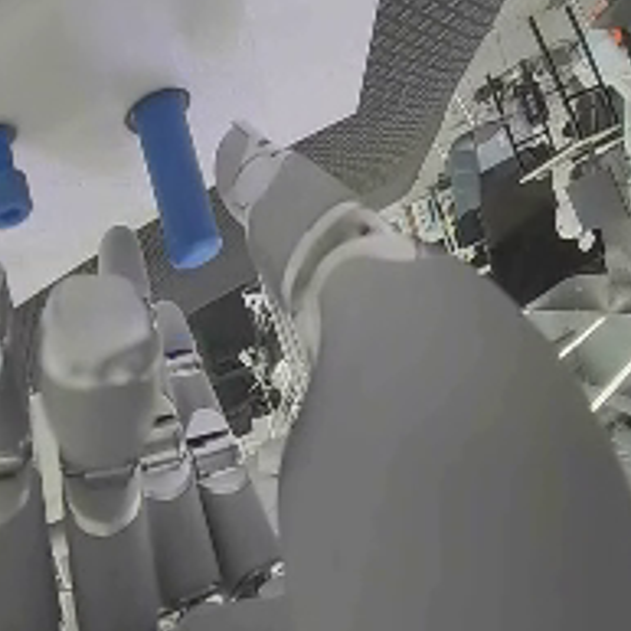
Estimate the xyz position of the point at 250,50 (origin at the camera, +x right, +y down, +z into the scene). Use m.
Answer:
(-0.021, -0.068, 0.131)

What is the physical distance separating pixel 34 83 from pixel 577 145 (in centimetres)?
245.6

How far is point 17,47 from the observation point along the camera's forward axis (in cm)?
7.3

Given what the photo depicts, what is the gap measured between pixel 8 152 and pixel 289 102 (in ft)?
0.389

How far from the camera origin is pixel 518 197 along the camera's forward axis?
2252mm

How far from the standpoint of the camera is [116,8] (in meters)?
0.081

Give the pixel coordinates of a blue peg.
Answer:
[174,181]

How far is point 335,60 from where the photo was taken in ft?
0.539

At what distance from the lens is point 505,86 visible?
2.072 metres

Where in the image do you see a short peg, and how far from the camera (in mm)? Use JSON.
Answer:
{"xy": [4, 174], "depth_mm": 87}

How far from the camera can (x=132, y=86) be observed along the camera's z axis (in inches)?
4.35

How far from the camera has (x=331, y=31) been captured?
0.143 m

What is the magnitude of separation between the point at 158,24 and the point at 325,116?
0.124m

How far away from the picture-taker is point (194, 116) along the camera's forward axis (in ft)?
0.478

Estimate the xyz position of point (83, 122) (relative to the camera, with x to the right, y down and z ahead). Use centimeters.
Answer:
(-6.6, -4.4, 11.0)
